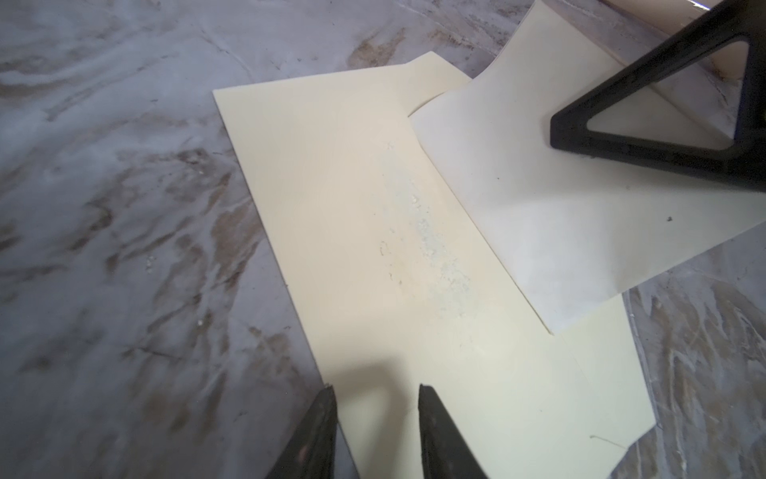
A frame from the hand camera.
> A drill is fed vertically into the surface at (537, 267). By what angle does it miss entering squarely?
Around 23°.
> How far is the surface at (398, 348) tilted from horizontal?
Around 0°.
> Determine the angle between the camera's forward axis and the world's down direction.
Around 27°.
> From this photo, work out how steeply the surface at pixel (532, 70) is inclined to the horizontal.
Around 65°.
